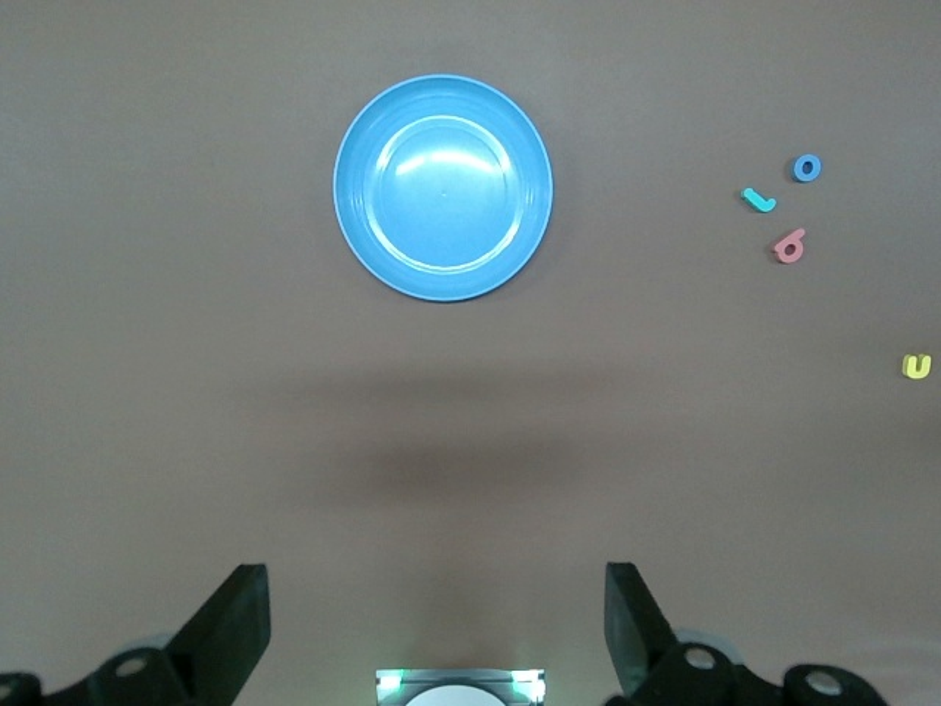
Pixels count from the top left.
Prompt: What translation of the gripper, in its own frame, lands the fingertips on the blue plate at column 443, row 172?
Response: 0.020 meters left, then 0.203 meters up, then 0.386 meters forward.

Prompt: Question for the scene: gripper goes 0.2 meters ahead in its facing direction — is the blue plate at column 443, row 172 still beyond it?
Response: Yes.

